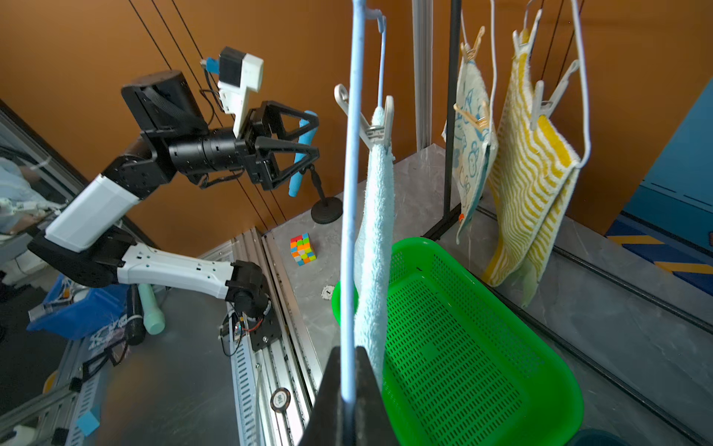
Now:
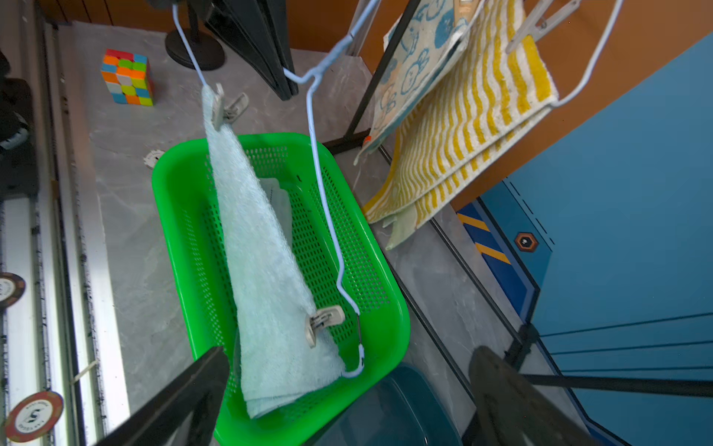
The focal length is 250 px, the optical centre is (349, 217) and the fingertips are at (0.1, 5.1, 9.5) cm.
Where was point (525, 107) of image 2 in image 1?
[559, 173]
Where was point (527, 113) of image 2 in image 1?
[563, 176]
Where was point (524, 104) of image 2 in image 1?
[557, 171]
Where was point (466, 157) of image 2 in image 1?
[541, 215]
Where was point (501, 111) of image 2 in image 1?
[545, 178]
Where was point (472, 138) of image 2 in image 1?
[537, 201]
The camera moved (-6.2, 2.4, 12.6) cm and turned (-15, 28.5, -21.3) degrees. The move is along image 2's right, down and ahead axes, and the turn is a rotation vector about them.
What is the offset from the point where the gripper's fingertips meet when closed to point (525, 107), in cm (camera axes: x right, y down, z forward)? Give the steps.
Same point in image 1: (559, 173)
Lens distortion: small
Corrected for the turn = (559, 173) rotated by (15, -28.5, 21.3) degrees = (418, 166)
Shift in x = 418 − 525 = -107 px
Pixels from centre = 418 − 349 = 69 px
Depth = (focal length × move right − pixels from centre × move ahead) / shift = (250 × (-6.2) − 69 × 12.6) / (-107) = (-1550 − 869.4) / (-107) = -2419.4 / (-107) = 22.6 cm
Right of the camera ≈ 16.0 cm
Down from the camera ≈ -9.3 cm
Offset = (right, down, depth) − fingertips = (16.0, -9.3, 22.6) − (0.1, 5.1, 9.5) = (15.9, -14.4, 13.1) cm
Between the fingers? no
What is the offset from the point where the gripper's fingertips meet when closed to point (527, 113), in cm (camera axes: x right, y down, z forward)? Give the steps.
Same point in image 1: (563, 176)
Lens distortion: small
Corrected for the turn = (563, 176) rotated by (15, -28.5, 21.3) degrees = (419, 170)
Shift in x = 419 − 527 = -108 px
Pixels from centre = 419 − 349 = 70 px
Depth = (focal length × move right − pixels from centre × move ahead) / shift = (250 × (-6.2) − 70 × 12.6) / (-108) = (-1550 − 882) / (-108) = -2432 / (-108) = 22.5 cm
Right of the camera ≈ 16.1 cm
Down from the camera ≈ -8.8 cm
Offset = (right, down, depth) − fingertips = (16.1, -8.8, 22.5) − (0.1, 5.1, 9.5) = (16.0, -13.9, 13.0) cm
Between the fingers? no
